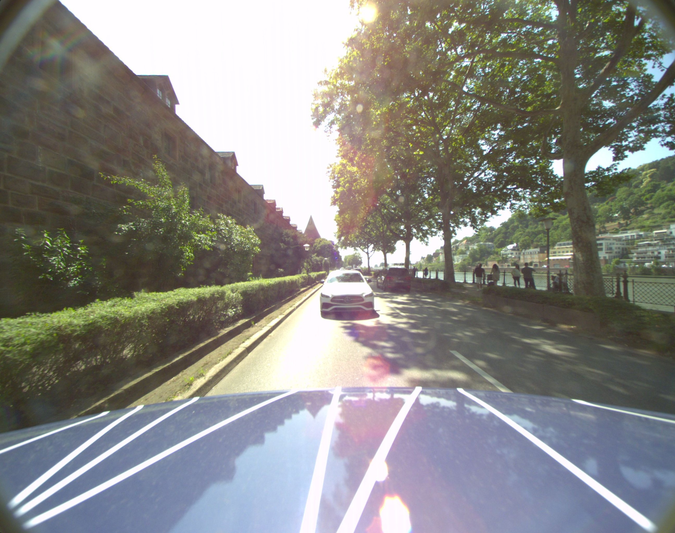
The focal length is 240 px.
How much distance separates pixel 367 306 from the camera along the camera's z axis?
7.99 meters

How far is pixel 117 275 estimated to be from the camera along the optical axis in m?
8.54

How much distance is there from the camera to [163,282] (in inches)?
329

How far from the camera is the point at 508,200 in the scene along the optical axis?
1934 centimetres

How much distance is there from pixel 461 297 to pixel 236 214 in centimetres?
1674

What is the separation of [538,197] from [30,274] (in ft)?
76.7

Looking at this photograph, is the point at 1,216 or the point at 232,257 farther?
the point at 232,257

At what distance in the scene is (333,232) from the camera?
6778 centimetres

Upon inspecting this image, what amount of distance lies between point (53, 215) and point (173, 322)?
6636 millimetres

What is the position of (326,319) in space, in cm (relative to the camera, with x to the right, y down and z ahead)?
(-41, 164, 777)

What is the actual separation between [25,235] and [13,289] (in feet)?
6.18

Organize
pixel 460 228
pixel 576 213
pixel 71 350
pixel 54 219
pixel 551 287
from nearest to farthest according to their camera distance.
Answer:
pixel 71 350 → pixel 54 219 → pixel 576 213 → pixel 551 287 → pixel 460 228

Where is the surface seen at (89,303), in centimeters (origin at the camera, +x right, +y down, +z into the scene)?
(-633, 86, 602)

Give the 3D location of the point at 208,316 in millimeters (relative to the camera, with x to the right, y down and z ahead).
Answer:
(-2496, 897, 4528)

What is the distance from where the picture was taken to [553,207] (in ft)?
58.0

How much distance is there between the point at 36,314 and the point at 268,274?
21016mm

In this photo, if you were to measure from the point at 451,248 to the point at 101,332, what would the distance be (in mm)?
18898

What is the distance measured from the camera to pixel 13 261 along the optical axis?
5.78 m

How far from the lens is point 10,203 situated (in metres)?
5.74

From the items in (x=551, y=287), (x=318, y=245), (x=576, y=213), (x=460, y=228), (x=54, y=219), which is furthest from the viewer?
(x=318, y=245)

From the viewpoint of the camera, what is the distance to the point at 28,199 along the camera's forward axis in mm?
6063

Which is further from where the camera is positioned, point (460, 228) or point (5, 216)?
point (460, 228)

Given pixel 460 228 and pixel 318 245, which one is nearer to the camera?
pixel 460 228
